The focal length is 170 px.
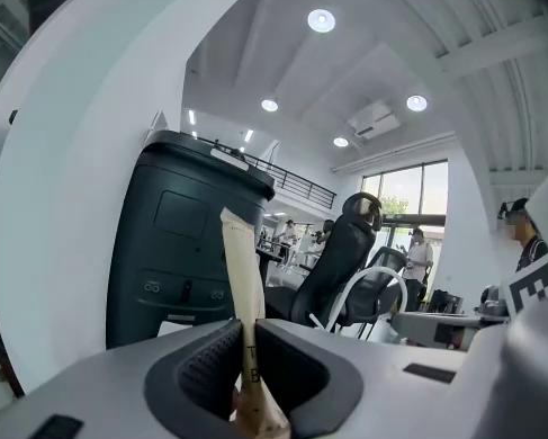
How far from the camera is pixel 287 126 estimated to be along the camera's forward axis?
5.803 meters

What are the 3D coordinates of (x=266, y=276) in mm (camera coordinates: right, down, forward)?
(-37, 300, 867)

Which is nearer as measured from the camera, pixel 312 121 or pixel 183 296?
pixel 183 296

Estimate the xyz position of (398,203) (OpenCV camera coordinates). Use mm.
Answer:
(4182, -615, 5223)

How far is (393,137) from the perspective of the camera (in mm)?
4691

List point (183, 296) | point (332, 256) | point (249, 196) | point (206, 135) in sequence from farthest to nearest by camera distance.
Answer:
point (206, 135)
point (332, 256)
point (249, 196)
point (183, 296)

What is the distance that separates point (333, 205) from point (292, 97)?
4508mm

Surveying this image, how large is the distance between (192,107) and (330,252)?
6158 millimetres

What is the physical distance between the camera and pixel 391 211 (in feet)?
17.802

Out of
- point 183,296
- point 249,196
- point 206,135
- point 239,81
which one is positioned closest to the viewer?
point 183,296

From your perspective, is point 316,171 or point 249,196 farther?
point 316,171

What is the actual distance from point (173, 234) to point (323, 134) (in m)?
6.889

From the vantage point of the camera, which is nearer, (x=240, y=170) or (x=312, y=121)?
(x=240, y=170)

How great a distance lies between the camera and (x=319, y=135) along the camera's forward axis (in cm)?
634.1

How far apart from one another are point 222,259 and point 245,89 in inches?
233.00

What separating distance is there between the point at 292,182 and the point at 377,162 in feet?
10.379

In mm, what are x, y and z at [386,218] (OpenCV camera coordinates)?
(3860, -86, 5467)

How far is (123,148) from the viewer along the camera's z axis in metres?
0.271

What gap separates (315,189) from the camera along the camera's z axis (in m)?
7.034

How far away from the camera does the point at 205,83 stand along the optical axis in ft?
14.099

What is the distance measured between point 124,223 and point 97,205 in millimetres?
187

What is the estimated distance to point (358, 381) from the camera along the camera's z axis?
42 mm

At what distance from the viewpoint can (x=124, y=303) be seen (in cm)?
36.5
